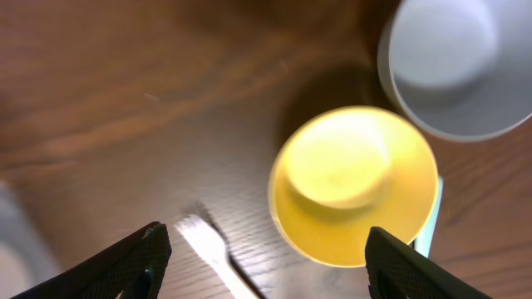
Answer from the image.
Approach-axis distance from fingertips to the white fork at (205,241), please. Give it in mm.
112 millimeters
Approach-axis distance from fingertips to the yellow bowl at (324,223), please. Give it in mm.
112 millimeters
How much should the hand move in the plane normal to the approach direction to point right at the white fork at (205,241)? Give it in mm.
52 millimeters left, 104 millimeters down
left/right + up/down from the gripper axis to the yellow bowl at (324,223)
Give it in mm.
52 millimeters right, 83 millimeters down
